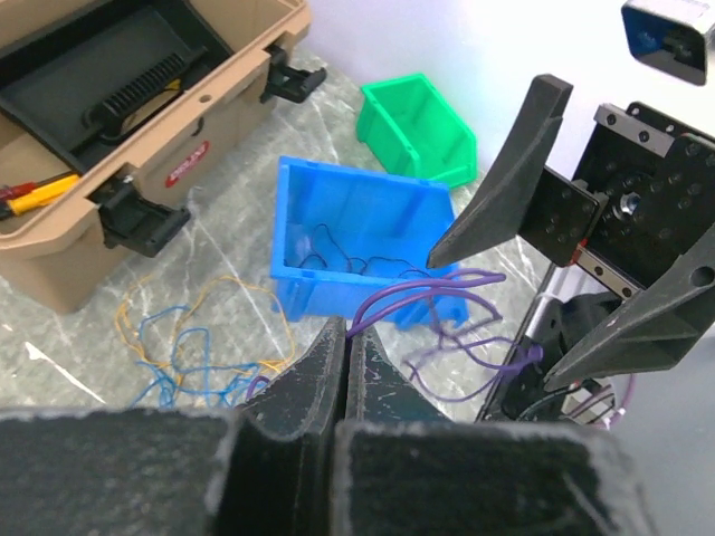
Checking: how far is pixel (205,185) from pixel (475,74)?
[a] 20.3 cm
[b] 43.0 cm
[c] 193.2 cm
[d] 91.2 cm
b
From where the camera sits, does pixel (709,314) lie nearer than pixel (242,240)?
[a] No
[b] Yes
b
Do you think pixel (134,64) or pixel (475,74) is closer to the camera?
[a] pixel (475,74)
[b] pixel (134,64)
b
